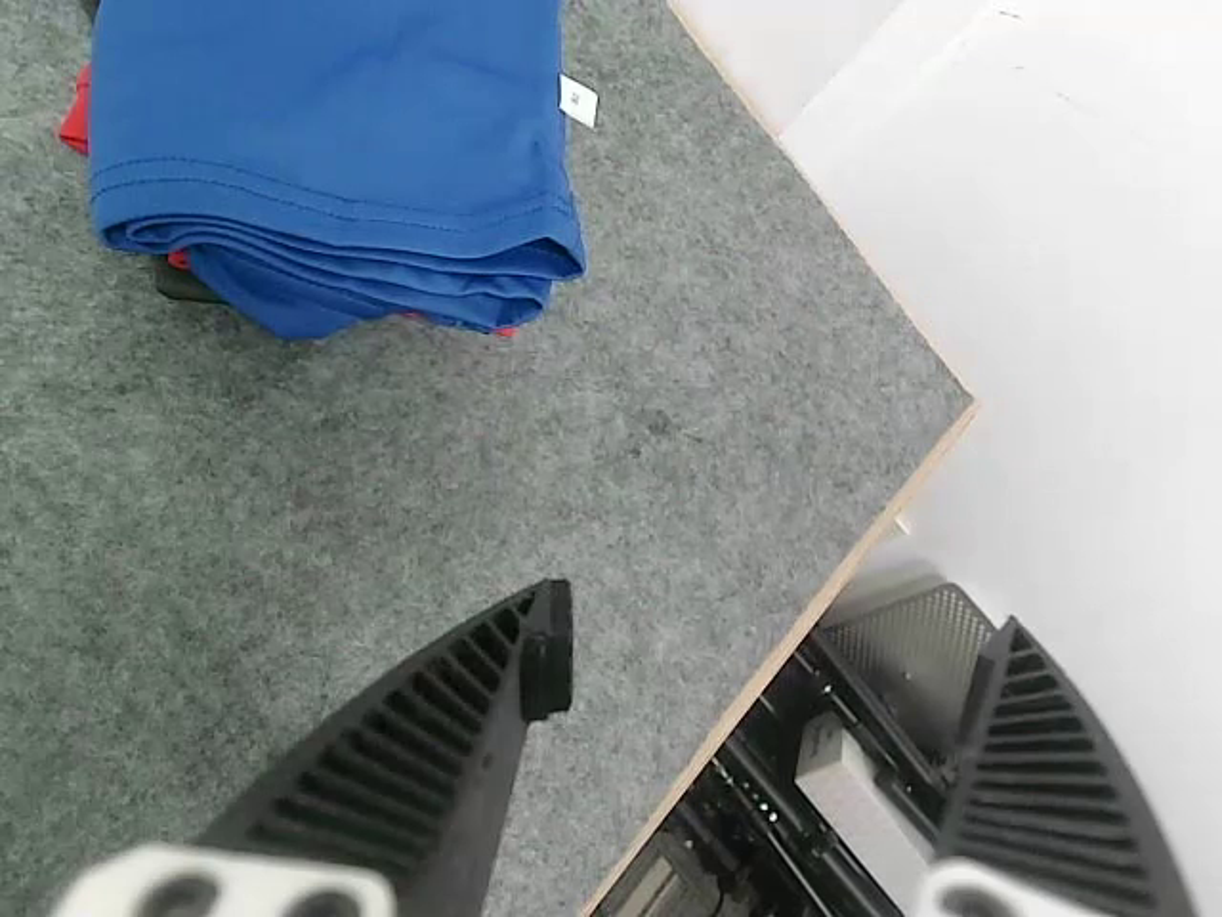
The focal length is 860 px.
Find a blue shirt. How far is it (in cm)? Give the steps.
Location: (327, 134)
Opposite edges: (90, 170), (566, 170)
Size in the image = 566 − 90 = 476 px
Physical size ≈ 14.0 cm
Depth = focal length × physical size ÷ size in the image = 860 × 14.0 ÷ 476 = 25.3 cm
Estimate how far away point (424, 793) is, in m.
0.089
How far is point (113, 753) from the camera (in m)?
0.230
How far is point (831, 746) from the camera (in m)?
1.024
